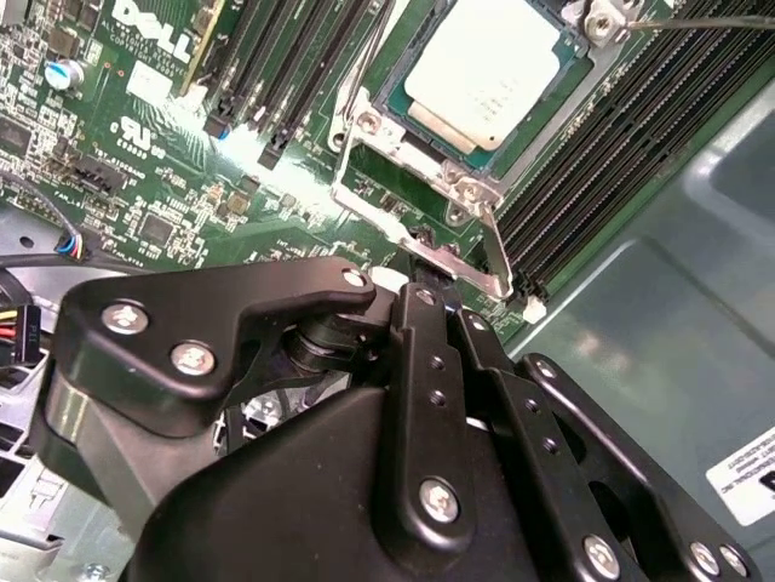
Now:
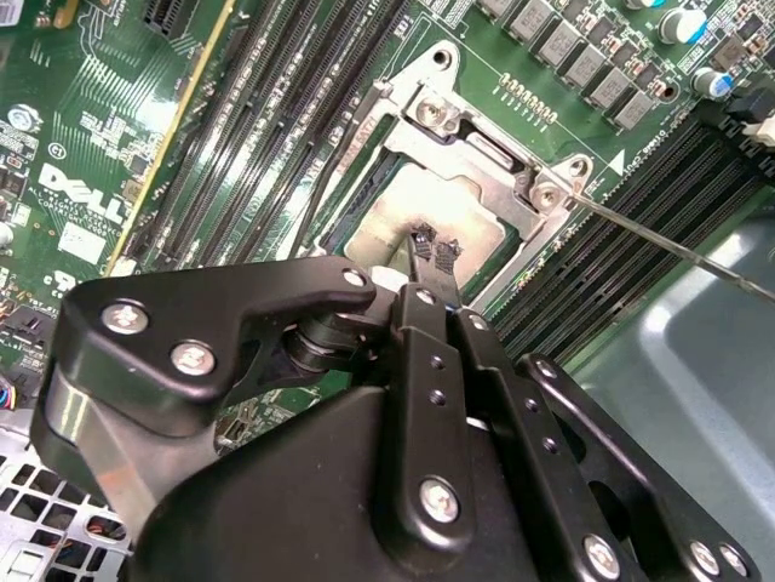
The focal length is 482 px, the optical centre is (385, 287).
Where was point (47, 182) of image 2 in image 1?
[120, 15]
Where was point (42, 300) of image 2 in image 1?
[108, 149]
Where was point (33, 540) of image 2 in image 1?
hidden
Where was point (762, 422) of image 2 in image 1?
out of view
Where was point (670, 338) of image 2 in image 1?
[719, 184]
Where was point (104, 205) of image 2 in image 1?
[173, 42]
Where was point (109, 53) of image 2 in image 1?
out of view
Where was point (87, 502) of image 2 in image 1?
hidden
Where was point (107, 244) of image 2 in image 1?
[173, 86]
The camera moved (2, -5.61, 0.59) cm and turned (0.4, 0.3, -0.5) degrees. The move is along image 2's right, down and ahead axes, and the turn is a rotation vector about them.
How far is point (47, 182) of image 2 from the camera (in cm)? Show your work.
Match in image 1: (120, 15)
Lens distortion: small
Without the rotation = (120, 15) rotated by (-0.4, -0.3, 0.5) degrees = (120, 16)
Disparity in y = 16 - 182 = -166 px
Pixels from centre = 16 - 287 = -271 px
Depth = (focal length * move down - pixels from centre * move ahead) / disparity = (482 * (-5.61) - (-271) * 0.59) / (-166) = (-2704.02 - (-159.89)) / (-166) = -2544.13 / (-166) = 15.3 cm
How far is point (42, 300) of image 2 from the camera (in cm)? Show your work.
Match in image 1: (108, 149)
Lens distortion: small
Without the rotation = (108, 149) rotated by (-0.4, -0.3, 0.5) degrees = (106, 150)
Disparity in y = 150 - 300 = -150 px
Pixels from centre = 150 - 287 = -137 px
Depth = (focal length * move down - pixels from centre * move ahead) / disparity = (482 * (-5.61) - (-137) * 0.59) / (-150) = (-2704.02 - (-80.83)) / (-150) = -2623.19 / (-150) = 17.5 cm
